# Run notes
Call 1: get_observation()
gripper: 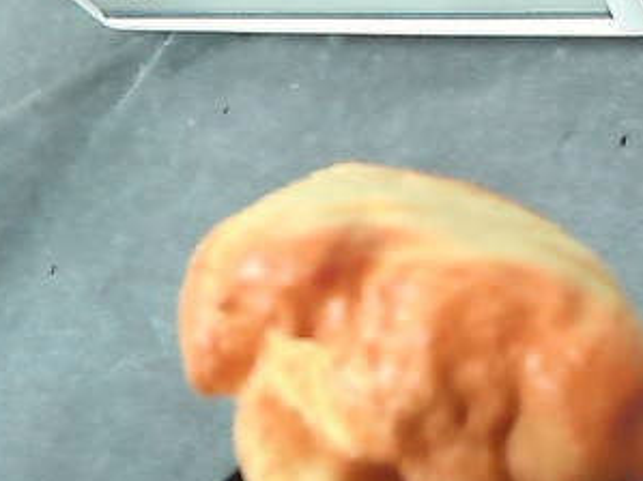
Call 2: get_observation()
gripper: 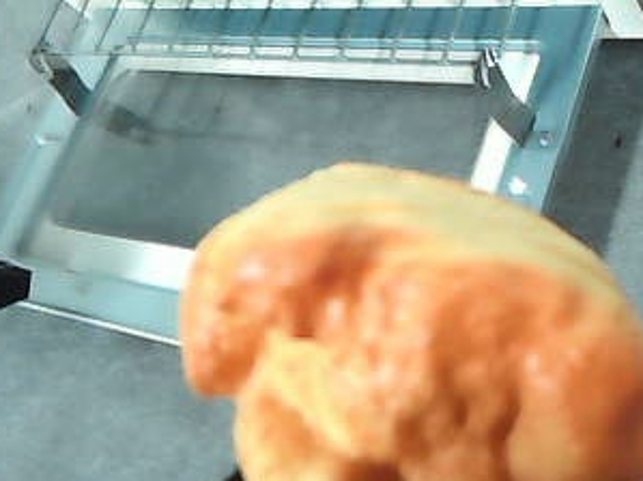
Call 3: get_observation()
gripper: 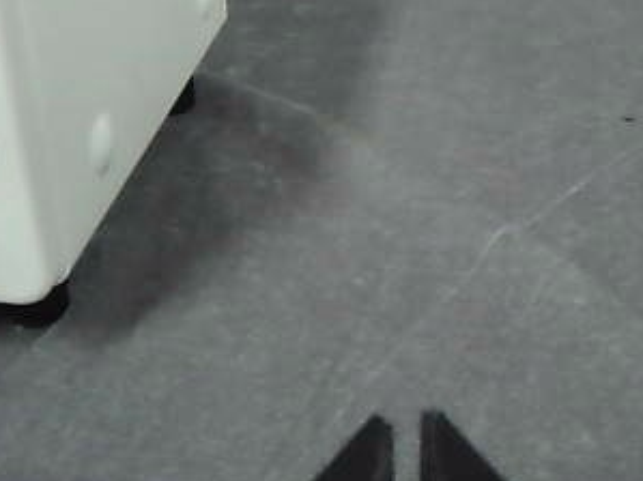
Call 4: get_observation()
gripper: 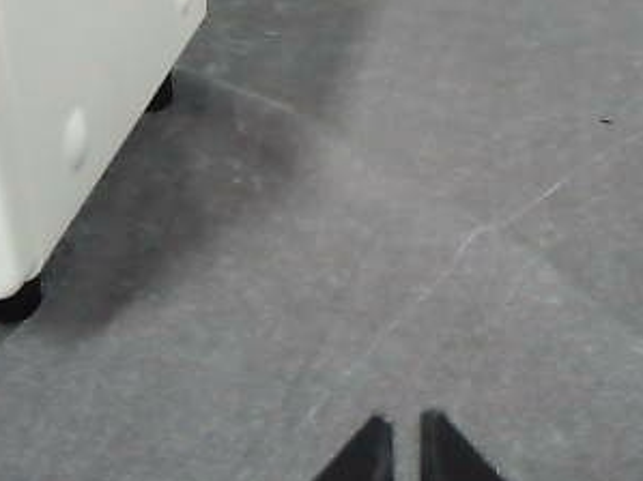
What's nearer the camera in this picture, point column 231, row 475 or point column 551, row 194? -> point column 231, row 475
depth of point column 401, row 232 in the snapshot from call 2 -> approx. 9.2 centimeters
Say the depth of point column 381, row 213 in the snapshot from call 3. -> approx. 36.7 centimeters
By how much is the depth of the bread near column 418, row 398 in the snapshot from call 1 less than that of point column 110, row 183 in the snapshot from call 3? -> 22.8 centimeters
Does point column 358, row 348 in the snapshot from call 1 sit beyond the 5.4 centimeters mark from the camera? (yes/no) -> yes
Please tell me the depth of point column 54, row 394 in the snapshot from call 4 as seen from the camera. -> approx. 28.9 centimeters
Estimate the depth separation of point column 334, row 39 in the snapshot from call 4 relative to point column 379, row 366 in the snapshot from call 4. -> approx. 19.3 centimeters
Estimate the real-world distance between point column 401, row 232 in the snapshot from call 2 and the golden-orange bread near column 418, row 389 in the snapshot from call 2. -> approx. 1.7 centimeters
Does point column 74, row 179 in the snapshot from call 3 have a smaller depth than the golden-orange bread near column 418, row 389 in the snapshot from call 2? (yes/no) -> no
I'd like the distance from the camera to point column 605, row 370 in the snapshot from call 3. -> approx. 29.8 centimeters
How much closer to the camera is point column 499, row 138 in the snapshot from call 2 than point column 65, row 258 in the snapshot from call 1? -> 15.9 centimeters
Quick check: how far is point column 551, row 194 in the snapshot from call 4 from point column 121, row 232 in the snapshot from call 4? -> approx. 16.6 centimeters
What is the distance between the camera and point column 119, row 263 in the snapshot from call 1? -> approx. 50.1 centimeters
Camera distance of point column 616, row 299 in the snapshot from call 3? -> approx. 32.5 centimeters
